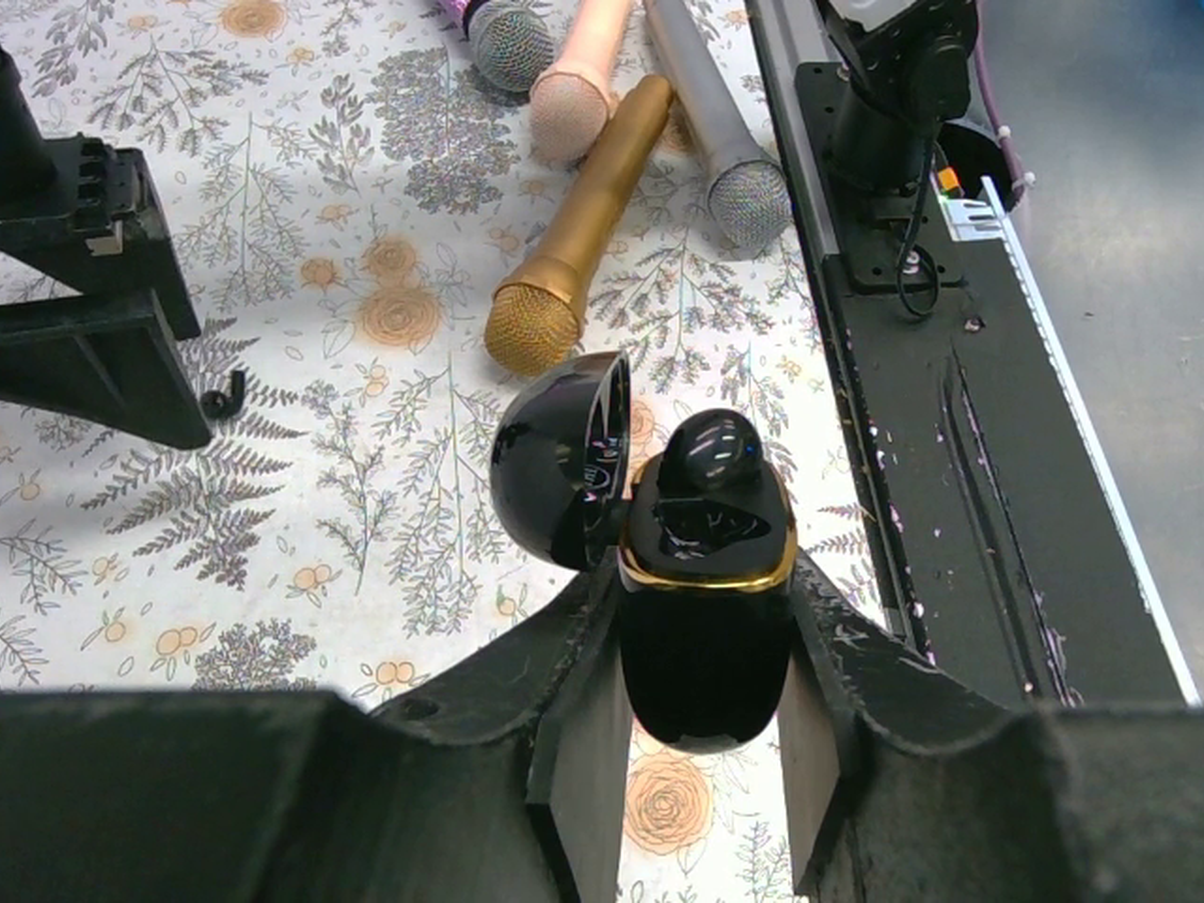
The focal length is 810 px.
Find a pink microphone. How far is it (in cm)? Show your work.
Position in the image: (570, 95)
Edges: (543, 73), (608, 84)
Apparent size = √((608 − 543)² + (84 − 73)²) = 66 px
True size ≈ 3.9 cm
Depth = focal length × true size / apparent size = 810 × 3.9 / 66 = 47.9 cm
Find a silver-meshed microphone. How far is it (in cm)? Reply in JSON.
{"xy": [749, 198], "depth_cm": 46.0}
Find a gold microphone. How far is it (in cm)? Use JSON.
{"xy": [538, 301], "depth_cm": 40.1}
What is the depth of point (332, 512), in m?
0.39
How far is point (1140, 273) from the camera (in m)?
0.51
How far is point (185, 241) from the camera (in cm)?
45.3
